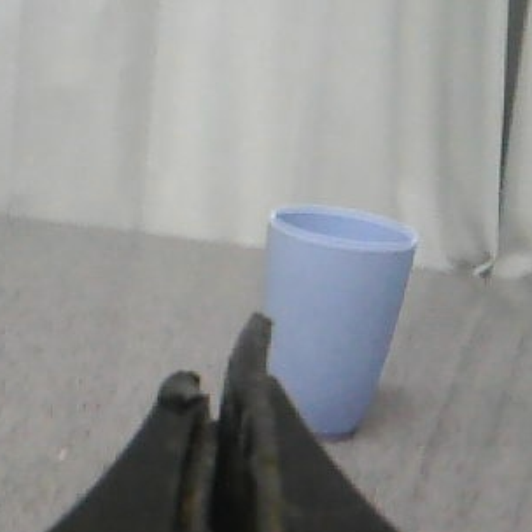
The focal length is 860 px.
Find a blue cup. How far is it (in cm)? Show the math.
Pixel: (340, 261)
Endpoints: (265, 305), (391, 335)
Size in pixels = sqrt((391 - 265)^2 + (335 - 305)^2) = 130 px
True size ≈ 6.6 cm
Distance from the camera = focal length * true size / size in pixels = 860 * 6.6 / 130 = 43.7 cm
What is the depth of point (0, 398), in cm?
44.7
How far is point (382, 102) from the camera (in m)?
0.79
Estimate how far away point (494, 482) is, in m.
0.43
